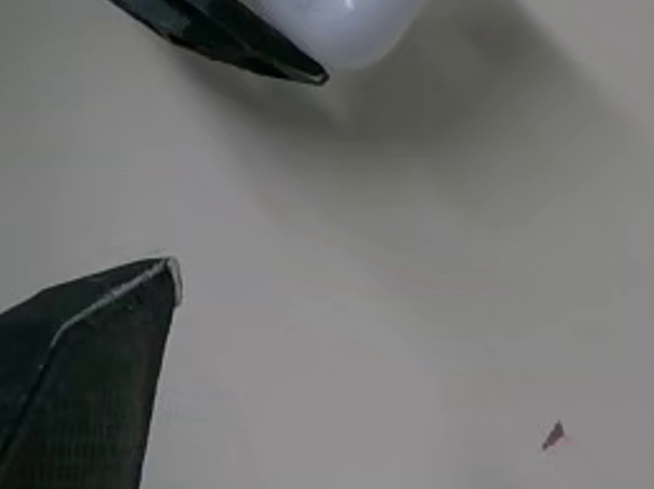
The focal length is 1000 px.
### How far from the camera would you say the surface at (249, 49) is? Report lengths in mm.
224 mm

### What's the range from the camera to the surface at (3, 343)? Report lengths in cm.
7.8 cm

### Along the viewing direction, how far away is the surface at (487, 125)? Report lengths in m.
0.257 m

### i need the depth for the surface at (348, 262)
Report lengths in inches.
9.9 in

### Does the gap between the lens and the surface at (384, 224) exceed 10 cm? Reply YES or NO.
YES

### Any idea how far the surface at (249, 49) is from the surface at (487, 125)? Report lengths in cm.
6.9 cm

